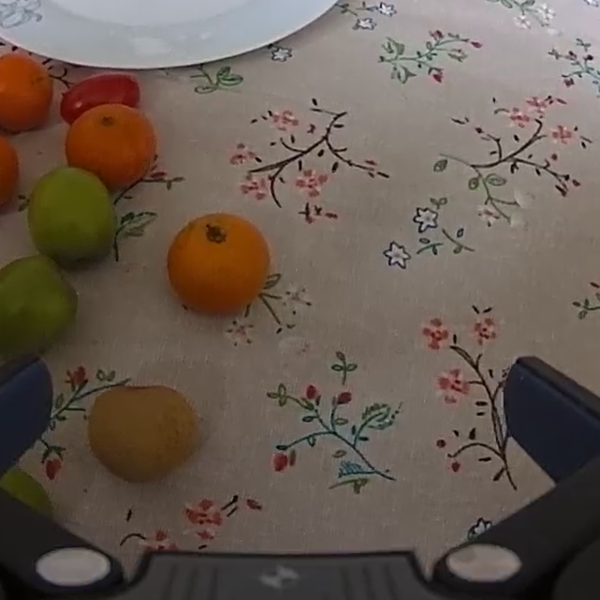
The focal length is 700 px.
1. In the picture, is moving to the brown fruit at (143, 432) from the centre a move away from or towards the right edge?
away from
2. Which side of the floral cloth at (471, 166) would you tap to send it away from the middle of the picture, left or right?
left
